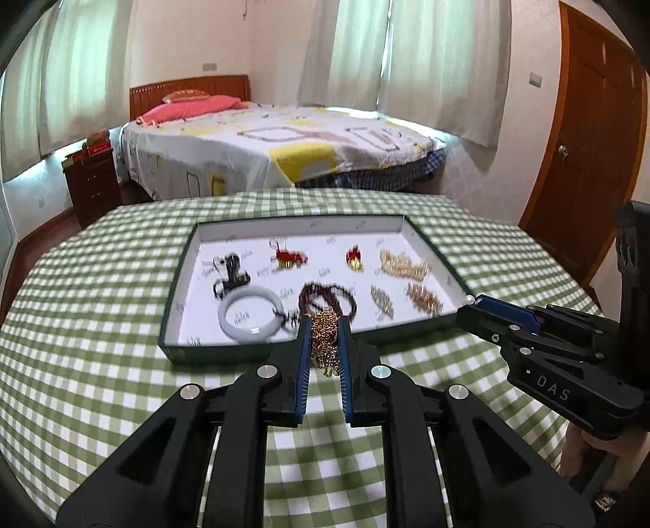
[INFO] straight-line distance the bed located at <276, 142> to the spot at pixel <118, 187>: 1.755 meters
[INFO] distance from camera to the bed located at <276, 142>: 0.614 meters
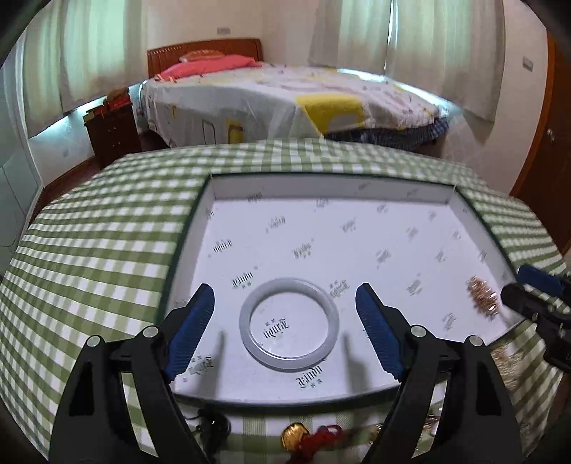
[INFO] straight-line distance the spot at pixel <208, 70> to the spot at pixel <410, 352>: 2.050 meters
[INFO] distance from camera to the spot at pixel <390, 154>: 0.422 meters
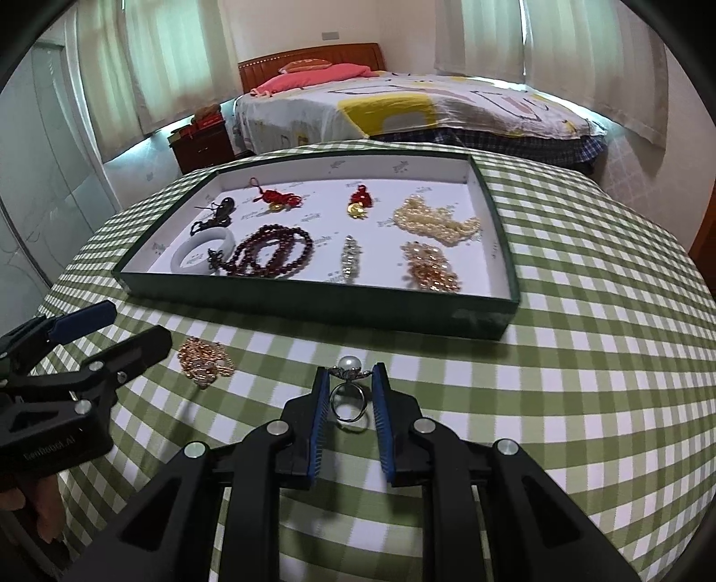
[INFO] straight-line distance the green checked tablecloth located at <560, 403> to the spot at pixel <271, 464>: 0.142 meters
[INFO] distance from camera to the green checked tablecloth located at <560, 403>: 0.108 meters
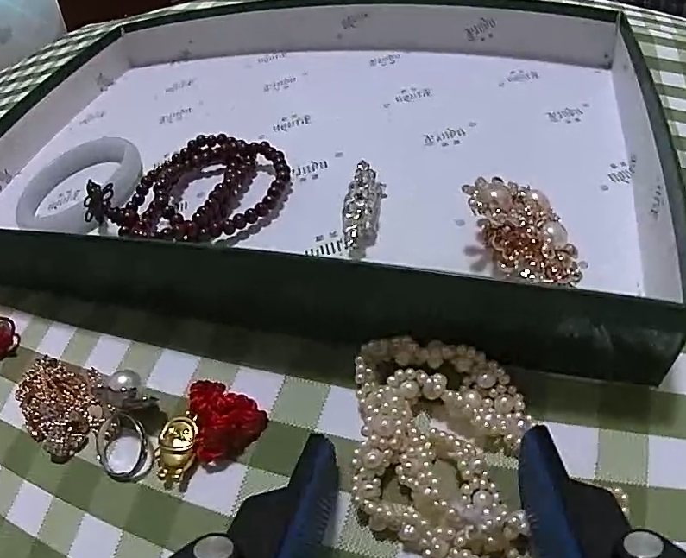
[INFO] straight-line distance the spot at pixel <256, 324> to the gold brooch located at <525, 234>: 0.086 meters
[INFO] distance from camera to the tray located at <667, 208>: 0.136 meters
